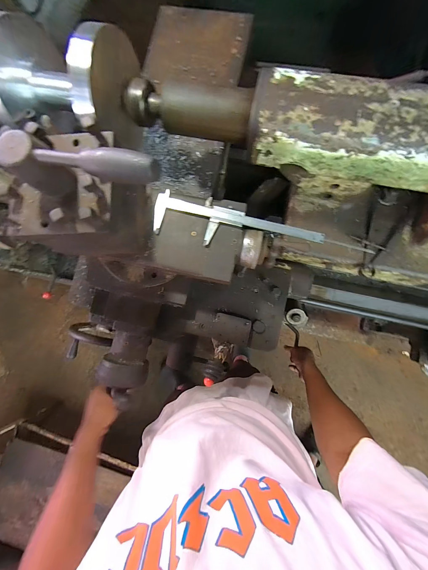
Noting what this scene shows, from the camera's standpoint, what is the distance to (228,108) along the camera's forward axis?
1.066ft

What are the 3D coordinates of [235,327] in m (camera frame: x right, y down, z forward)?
(0.044, 0.087, 0.483)

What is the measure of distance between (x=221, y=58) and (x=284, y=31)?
3.466ft

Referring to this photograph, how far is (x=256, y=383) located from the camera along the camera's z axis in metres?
0.575

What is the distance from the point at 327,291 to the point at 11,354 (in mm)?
1940

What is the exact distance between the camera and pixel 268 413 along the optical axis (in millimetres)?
447

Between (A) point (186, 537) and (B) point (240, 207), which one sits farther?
(B) point (240, 207)

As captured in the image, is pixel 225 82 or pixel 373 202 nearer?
pixel 373 202

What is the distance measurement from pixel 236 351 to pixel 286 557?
3.769 feet

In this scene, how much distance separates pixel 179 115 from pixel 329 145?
215 mm

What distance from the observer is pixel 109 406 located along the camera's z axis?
536 mm

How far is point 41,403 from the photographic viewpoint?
1.518 m

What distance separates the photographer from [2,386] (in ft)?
4.952

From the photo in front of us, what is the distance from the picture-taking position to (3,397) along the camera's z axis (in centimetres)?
149.8

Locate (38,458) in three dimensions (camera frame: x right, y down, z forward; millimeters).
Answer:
(-872, 864, 1172)

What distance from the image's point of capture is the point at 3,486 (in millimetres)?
1113

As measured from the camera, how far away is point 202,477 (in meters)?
0.268

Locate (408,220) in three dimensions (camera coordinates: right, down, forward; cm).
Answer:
(37.6, -12.5, 45.4)

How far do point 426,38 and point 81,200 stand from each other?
1570mm

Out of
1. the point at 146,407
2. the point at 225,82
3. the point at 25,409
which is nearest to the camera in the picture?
the point at 225,82

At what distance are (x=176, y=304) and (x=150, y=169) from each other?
302mm

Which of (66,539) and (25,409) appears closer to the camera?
(66,539)

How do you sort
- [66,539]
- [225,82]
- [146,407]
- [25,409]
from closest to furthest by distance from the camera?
[66,539]
[225,82]
[146,407]
[25,409]
